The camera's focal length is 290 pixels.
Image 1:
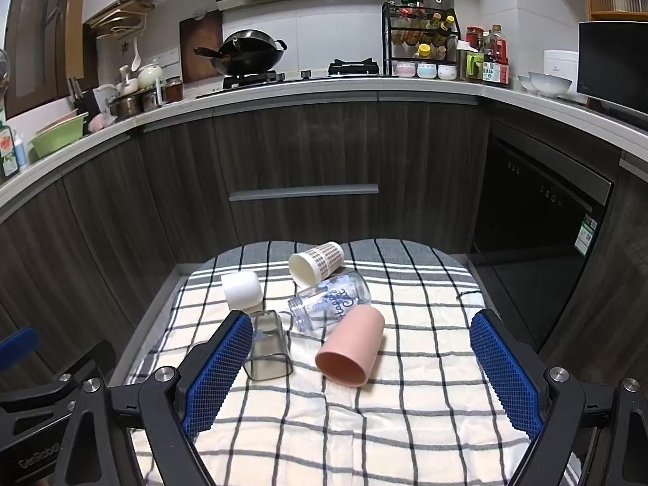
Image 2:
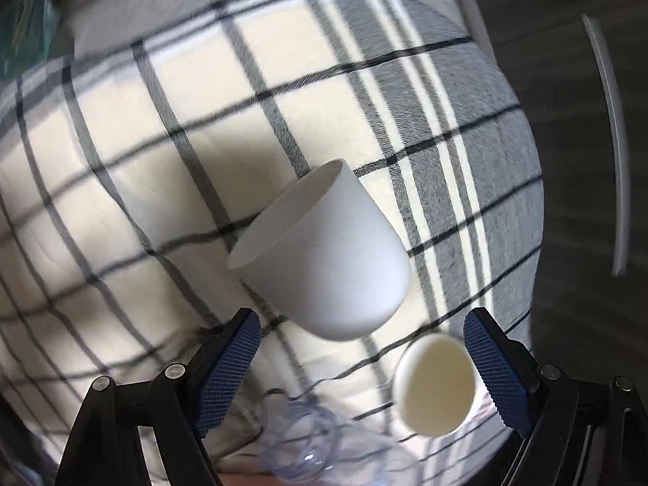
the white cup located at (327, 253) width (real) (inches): 2
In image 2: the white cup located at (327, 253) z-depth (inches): 4
